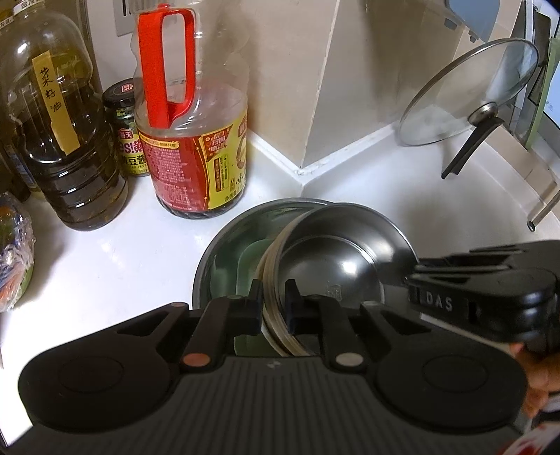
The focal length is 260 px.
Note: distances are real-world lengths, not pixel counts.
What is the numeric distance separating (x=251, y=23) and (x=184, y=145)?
0.150 metres

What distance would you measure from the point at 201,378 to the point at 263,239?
0.712 feet

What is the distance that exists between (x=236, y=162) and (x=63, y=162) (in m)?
0.186

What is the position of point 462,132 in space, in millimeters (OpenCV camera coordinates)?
(449, -211, 471)

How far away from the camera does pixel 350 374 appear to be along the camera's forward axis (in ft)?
0.175

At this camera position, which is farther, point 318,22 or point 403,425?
point 318,22

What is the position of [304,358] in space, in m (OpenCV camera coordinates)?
(0.008, 0.036, 0.061)

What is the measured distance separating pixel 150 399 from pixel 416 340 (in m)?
0.072

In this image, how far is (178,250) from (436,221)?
36.9 cm

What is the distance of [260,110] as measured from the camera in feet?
0.925

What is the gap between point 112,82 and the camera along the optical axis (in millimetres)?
265

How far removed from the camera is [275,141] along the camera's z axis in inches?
11.44

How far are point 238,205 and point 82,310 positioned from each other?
229 mm

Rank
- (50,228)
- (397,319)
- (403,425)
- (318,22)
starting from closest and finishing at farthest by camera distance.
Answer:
(403,425)
(397,319)
(318,22)
(50,228)

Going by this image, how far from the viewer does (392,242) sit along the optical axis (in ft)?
0.580

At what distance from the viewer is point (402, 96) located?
0.332 meters

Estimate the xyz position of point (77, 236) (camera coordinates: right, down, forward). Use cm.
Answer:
(-25.5, 1.9, 26.5)

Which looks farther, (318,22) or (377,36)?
(377,36)

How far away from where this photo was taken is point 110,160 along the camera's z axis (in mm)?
254

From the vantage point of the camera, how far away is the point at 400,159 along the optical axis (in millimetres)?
427

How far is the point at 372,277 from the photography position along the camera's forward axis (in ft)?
0.617

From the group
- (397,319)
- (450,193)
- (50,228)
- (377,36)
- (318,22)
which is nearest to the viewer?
(397,319)

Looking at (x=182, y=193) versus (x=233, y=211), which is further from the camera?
(x=233, y=211)
